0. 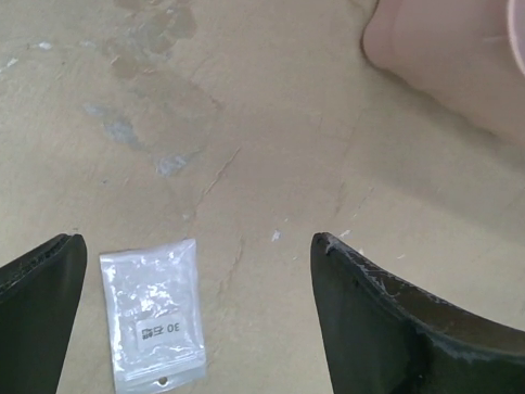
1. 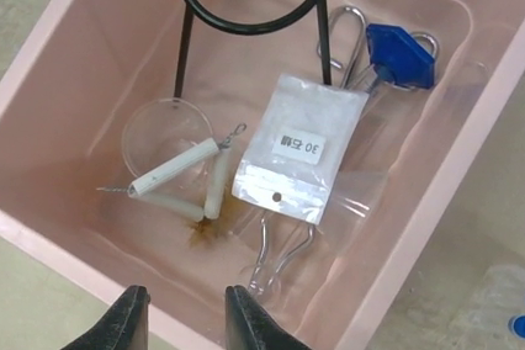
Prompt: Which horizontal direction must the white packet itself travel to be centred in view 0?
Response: right

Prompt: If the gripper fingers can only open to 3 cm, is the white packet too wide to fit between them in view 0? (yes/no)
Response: yes

